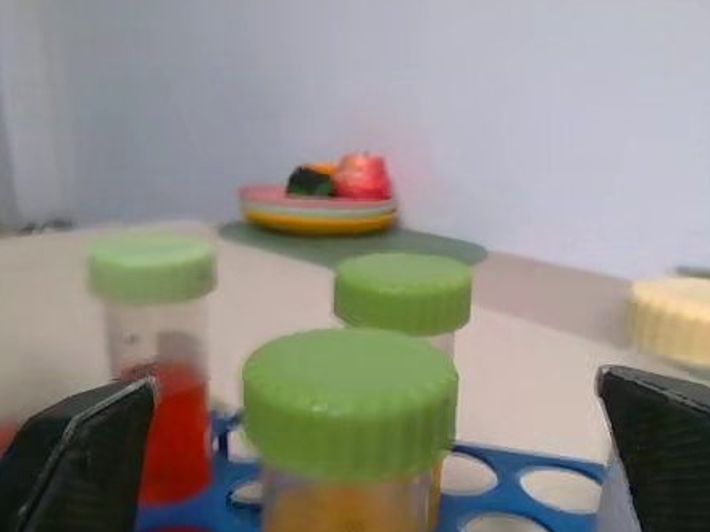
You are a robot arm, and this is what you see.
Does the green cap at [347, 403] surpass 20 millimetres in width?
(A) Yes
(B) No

(A)

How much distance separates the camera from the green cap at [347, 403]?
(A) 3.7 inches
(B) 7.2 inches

(A)

